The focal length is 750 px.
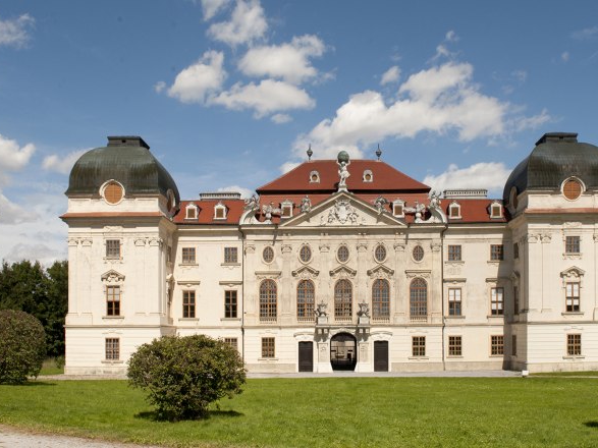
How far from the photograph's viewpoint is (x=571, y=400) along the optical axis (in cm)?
3124

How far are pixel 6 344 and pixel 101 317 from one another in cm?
1380

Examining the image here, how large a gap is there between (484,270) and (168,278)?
23476 mm

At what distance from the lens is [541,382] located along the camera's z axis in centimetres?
4212

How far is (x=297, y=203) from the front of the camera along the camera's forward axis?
188 feet

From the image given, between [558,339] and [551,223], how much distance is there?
797 cm

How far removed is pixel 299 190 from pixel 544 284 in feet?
64.3

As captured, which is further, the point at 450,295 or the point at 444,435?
the point at 450,295

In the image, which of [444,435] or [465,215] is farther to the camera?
[465,215]

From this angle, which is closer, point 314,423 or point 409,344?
point 314,423

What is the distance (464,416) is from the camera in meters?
25.6

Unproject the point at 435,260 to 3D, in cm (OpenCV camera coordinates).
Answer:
(1017, 270, 5510)

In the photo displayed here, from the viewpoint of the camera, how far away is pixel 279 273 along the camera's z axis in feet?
182

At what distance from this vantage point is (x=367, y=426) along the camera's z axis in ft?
77.6

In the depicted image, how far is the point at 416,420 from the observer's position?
2502 cm

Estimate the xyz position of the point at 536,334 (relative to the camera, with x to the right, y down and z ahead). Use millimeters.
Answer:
(16215, 7557, 50209)

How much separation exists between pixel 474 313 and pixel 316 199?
1469 centimetres

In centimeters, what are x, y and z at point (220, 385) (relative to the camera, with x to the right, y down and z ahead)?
(-255, 526, 2443)

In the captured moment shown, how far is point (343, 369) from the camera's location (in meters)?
58.2

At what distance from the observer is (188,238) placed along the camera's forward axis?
57.1 meters

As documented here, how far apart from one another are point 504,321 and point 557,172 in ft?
38.5
